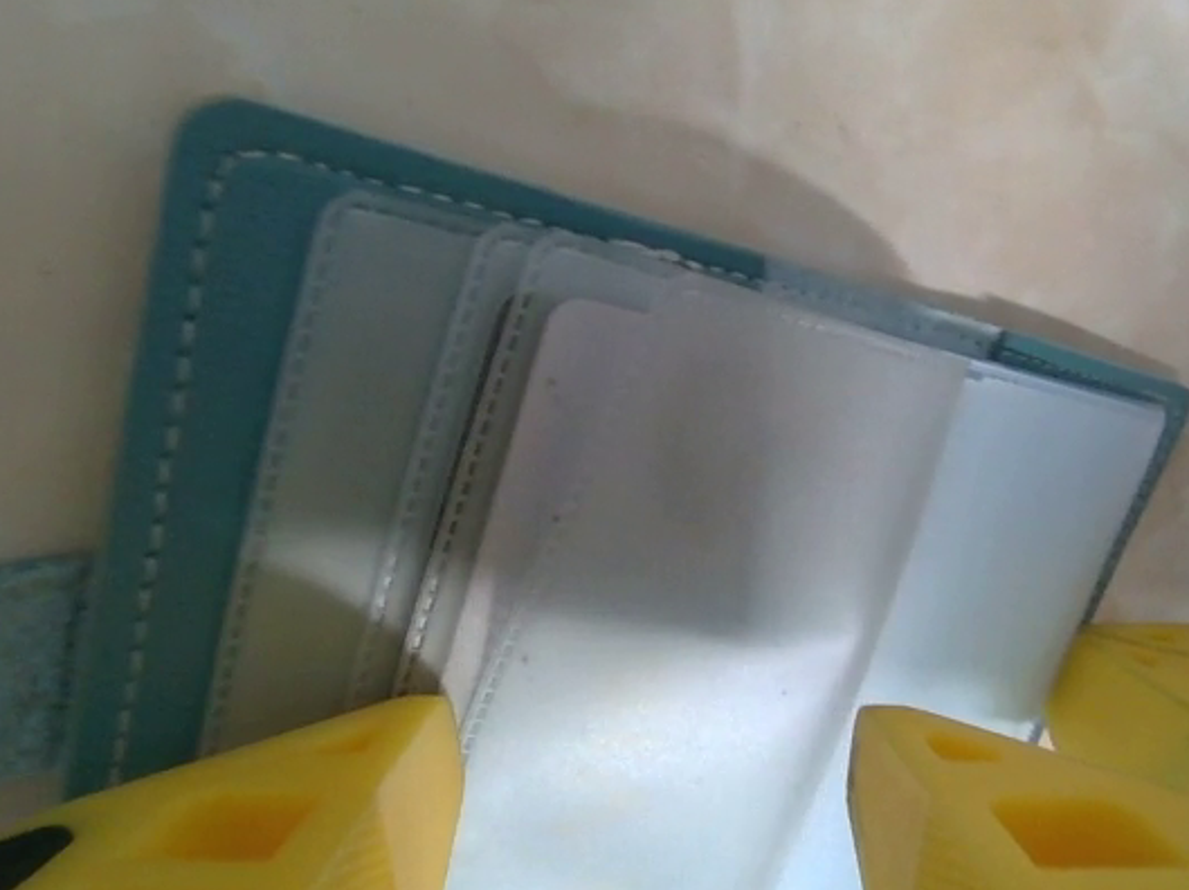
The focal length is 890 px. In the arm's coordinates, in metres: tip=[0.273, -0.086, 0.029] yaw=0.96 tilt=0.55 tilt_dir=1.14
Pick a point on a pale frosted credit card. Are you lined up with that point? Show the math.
Pale frosted credit card: at (709, 551)
Where the gripper would land: (609, 690)
Offset right in the image ≈ 0.013 m
Offset up in the image ≈ 0.015 m
Image right, in the arm's axes = (cos(yaw), sin(yaw)) = (cos(0.96), sin(0.96)) = (0.574, 0.819)
Image up, in the arm's axes = (-sin(yaw), cos(yaw)) = (-0.819, 0.574)
Move = offset right · image right + offset up · image up = 0.013 · (0.574, 0.819) + 0.015 · (-0.819, 0.574) = (-0.005, 0.019) m
Target = tip + move = (0.273, -0.086) + (-0.005, 0.019) = (0.268, -0.067) m
Distance to move = √((-0.005)² + 0.019²) = 0.01965 m
Lined up (within 0.02 m)? 0.01965 < 0.02, so yes
